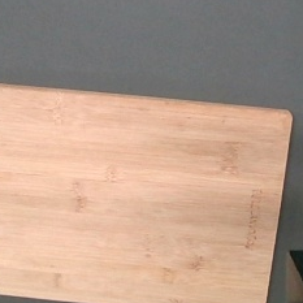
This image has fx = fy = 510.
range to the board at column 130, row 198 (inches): 21.5
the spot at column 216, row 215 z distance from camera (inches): 21.4
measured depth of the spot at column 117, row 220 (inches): 21.8
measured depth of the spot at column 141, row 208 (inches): 21.6
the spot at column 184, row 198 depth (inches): 21.3
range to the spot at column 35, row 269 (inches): 22.9
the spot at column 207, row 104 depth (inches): 20.0
